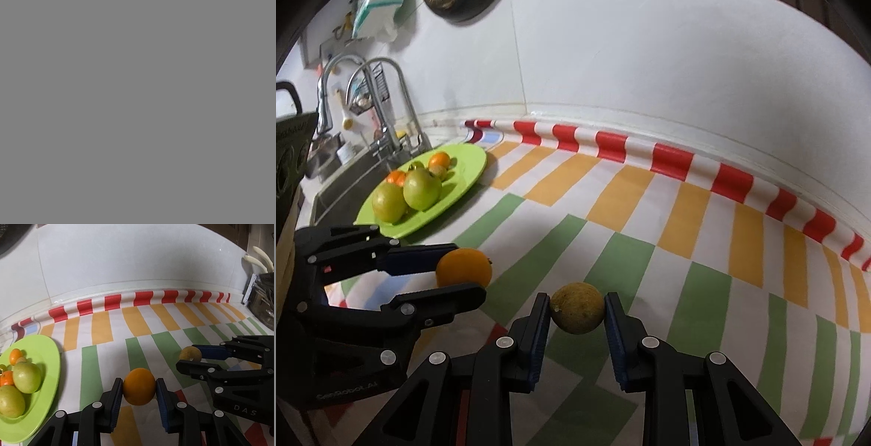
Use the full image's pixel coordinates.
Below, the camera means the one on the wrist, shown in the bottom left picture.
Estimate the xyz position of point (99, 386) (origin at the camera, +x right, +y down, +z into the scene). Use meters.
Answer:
(-0.050, 0.068, 0.152)

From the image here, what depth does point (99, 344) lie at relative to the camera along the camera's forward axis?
211 mm

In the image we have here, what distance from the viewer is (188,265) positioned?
0.954 ft

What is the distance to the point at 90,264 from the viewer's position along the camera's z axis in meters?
0.231

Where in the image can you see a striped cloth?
[104,331]

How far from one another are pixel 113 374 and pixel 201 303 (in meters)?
0.336

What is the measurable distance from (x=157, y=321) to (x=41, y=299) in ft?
0.933

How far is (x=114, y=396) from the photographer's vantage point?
0.269ft

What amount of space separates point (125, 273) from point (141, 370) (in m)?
0.241

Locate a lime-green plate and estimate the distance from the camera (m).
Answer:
(44, 353), 0.175 m

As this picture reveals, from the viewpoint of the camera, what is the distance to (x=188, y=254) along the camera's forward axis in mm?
268

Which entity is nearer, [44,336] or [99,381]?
[99,381]

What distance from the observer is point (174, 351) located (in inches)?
7.93

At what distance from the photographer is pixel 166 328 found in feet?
0.809

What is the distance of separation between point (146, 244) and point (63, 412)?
0.318 meters

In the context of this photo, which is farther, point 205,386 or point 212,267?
point 212,267

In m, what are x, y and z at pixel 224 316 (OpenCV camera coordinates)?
(0.258, -0.063, 0.306)

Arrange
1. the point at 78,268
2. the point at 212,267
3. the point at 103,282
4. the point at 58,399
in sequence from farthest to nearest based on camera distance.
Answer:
the point at 212,267
the point at 103,282
the point at 78,268
the point at 58,399

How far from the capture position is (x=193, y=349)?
0.480 ft
